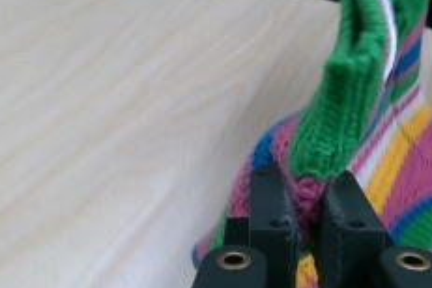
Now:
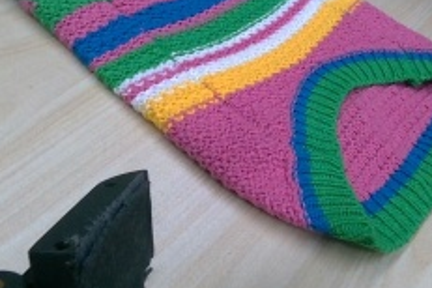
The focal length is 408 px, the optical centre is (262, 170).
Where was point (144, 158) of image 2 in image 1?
out of view
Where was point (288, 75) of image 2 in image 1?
hidden
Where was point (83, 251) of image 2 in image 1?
on the gripper
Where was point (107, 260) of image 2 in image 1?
on the gripper
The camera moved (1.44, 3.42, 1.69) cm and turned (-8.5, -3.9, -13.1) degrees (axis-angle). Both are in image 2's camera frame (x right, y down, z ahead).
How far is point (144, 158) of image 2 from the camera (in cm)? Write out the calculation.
In image 1: out of view, so can't triangulate
Estimated depth ≈ 16.4 cm
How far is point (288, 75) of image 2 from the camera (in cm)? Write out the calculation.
In image 1: hidden, so can't triangulate
Estimated depth ≈ 20.2 cm
